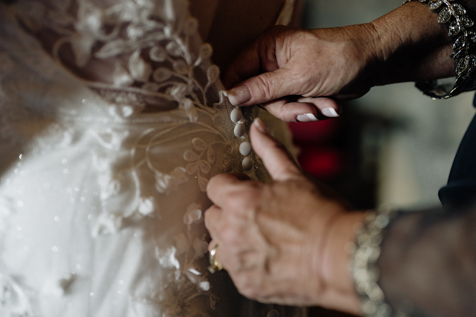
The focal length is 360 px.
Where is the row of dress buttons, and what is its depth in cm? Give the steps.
Position in the image: (240, 134)
Edges: (235, 108), (249, 170)
Size in the image = √((249 − 235)² + (170 − 108)²) = 64 px
Physical size ≈ 5.0 cm
Depth = focal length × physical size ÷ size in the image = 360 × 5.0 ÷ 64 = 28.1 cm
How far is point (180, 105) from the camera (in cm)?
24.2
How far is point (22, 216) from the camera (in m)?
0.23
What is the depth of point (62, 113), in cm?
22.8
